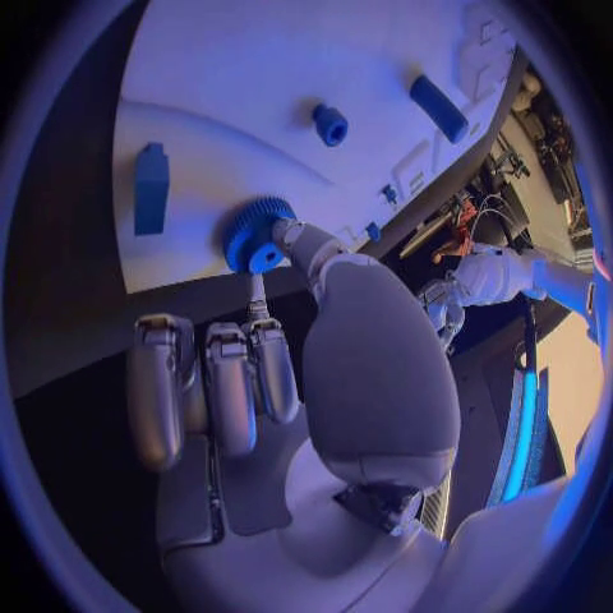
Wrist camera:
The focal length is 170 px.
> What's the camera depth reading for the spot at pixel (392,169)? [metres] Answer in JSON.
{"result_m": 0.155}
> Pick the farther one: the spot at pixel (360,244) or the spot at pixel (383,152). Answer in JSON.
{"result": "spot at pixel (360,244)"}
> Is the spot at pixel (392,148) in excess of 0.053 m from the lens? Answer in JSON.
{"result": true}
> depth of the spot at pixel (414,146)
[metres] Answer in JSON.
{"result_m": 0.130}
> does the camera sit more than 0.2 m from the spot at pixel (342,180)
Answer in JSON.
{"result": false}
